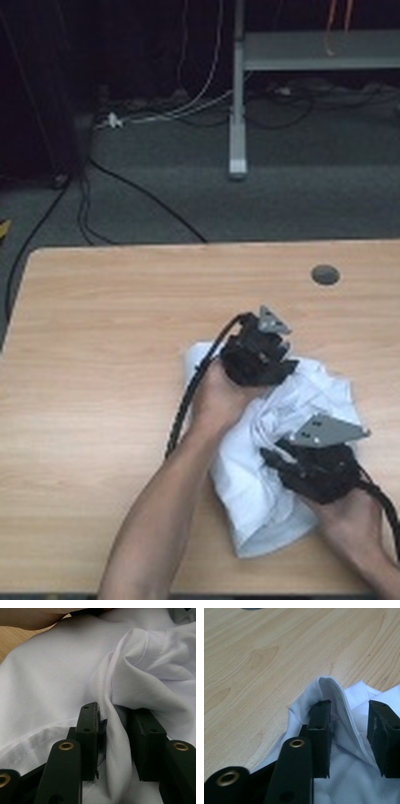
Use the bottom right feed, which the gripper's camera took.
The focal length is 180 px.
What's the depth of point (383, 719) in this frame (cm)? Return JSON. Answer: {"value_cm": 7.7}
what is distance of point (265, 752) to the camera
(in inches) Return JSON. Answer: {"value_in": 5.8}
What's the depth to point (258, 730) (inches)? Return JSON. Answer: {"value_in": 6.2}
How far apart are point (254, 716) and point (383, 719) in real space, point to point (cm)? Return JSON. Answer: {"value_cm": 11.8}
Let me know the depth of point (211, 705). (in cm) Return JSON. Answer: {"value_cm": 17.5}
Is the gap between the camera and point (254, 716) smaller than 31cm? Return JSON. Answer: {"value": true}
